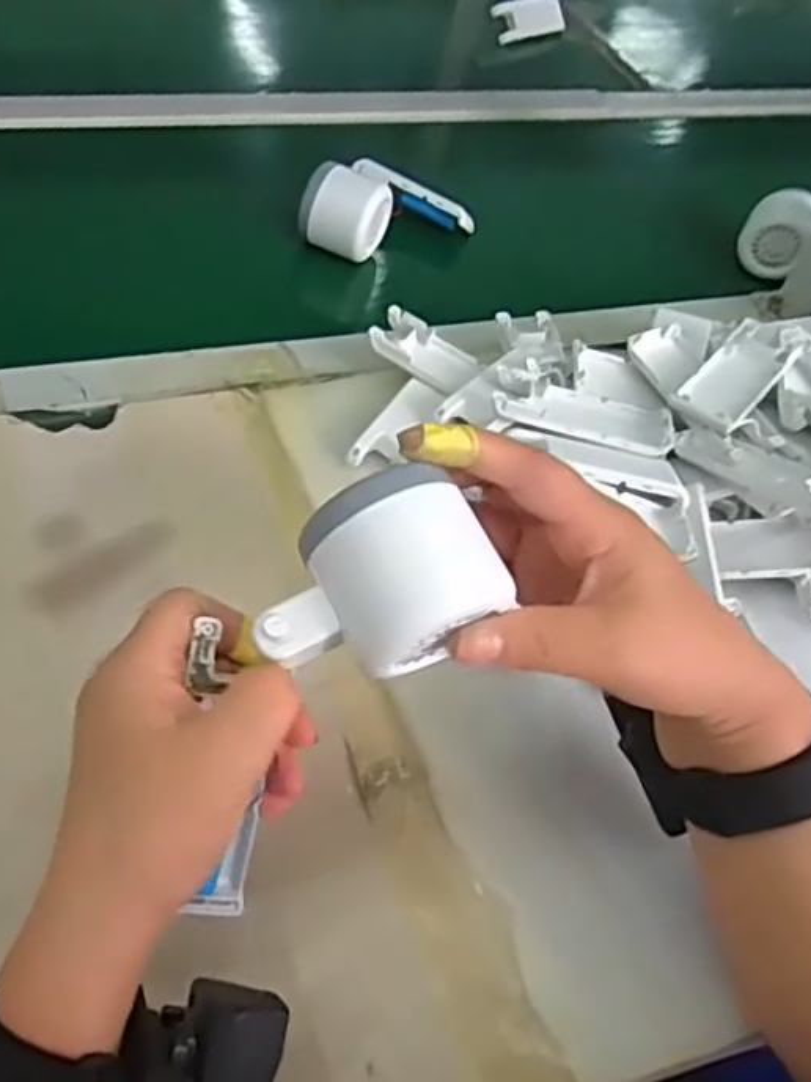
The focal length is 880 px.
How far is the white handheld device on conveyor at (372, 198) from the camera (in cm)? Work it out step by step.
Opposite edges: (322, 162), (468, 234)
Real span: about 12.4 cm
Span in the image = sqrt((468 - 322)^2 + (234 - 162)^2) = 163 px
Depth = focal length * real span / span in the image = 880 * 12.4 / 163 = 66.9 cm
